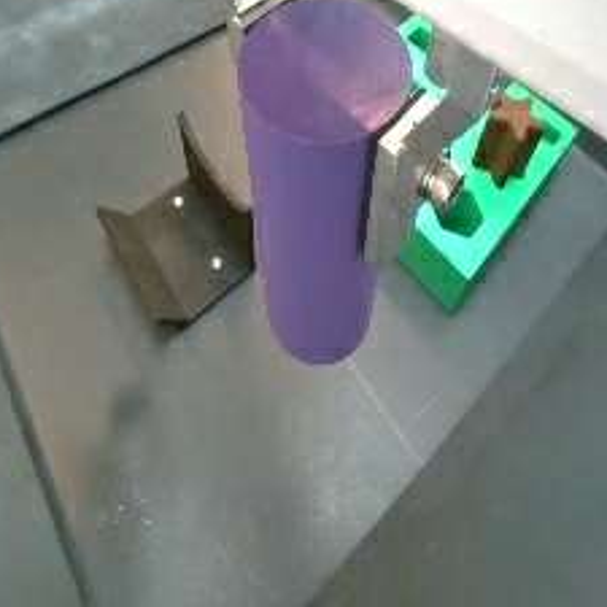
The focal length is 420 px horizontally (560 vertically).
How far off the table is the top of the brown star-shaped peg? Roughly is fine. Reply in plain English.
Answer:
Measured up from the table, the highest point of the brown star-shaped peg is at 4 inches.
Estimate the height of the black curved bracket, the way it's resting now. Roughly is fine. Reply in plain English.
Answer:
The black curved bracket stands 2 inches high.
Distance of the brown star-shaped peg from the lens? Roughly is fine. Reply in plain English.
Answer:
Along the camera's viewing axis, the brown star-shaped peg is 16 inches out.
